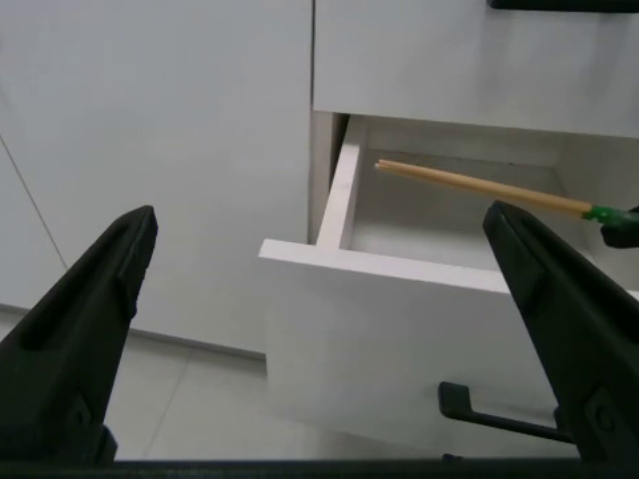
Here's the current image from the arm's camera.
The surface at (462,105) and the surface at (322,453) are 55 centimetres apart.
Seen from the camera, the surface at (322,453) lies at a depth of 68 centimetres.
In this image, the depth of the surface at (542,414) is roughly 33 centimetres.
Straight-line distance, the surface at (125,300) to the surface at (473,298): 22 centimetres.
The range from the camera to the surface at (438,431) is 38 centimetres.
